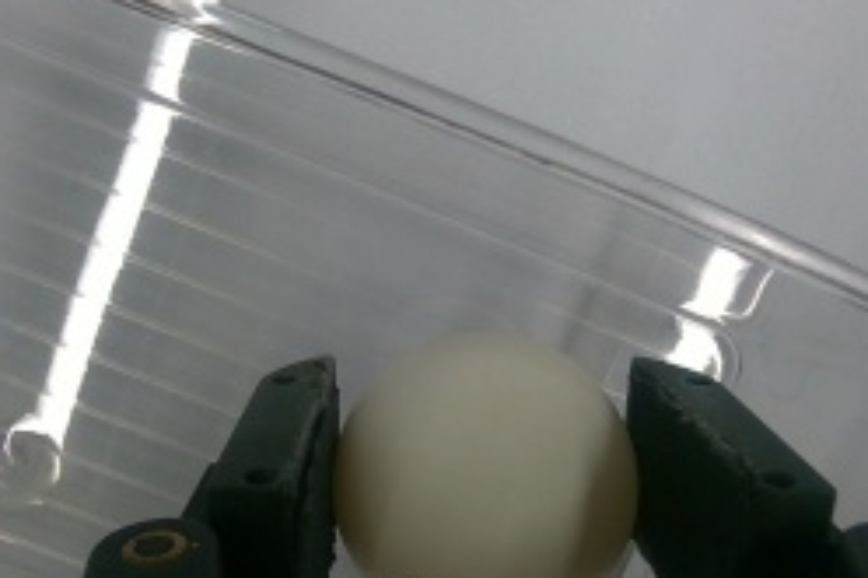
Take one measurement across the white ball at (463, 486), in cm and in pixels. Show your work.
True size ≈ 3.5 cm
Edge pixels: (337, 486), (635, 486)
Apparent size = 635 − 337 = 298 px
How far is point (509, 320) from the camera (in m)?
0.147
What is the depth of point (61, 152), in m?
0.144
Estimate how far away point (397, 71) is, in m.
0.142
